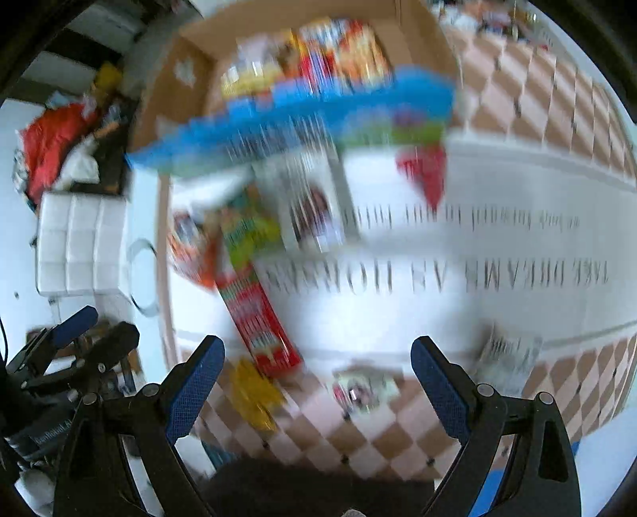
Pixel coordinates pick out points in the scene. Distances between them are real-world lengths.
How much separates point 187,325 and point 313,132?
305 mm

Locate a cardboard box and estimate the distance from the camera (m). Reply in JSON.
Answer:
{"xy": [174, 80], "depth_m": 0.219}

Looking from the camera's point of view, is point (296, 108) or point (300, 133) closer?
point (296, 108)

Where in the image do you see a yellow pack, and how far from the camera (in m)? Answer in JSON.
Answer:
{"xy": [254, 393], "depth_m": 0.290}

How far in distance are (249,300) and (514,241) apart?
30.6cm

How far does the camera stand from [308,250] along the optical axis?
0.856ft

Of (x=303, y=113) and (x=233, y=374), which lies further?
(x=233, y=374)

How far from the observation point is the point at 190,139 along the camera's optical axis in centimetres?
20.3

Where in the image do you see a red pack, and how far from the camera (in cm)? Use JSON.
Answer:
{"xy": [259, 322], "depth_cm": 27.8}

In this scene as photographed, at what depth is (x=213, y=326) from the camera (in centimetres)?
30.5

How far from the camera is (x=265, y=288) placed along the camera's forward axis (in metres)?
0.277

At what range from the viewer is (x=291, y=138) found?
0.233 meters

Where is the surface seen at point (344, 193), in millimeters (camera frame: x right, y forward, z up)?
(29, 250, 80)

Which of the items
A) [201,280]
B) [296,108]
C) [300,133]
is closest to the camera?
[296,108]

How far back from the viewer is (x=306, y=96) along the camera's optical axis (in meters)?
0.159

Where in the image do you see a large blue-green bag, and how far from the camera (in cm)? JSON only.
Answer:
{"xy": [302, 115], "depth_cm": 19.0}

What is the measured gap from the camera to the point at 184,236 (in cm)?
28.6

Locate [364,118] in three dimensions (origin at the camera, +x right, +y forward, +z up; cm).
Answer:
(4.4, 19.4, 13.9)

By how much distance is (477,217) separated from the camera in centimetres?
20.9

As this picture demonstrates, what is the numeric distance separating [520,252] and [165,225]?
0.476 m

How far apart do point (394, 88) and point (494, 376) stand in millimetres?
300

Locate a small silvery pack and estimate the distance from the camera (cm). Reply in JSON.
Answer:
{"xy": [362, 390], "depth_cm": 24.8}

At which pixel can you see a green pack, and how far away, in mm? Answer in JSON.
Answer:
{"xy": [247, 230], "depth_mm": 265}
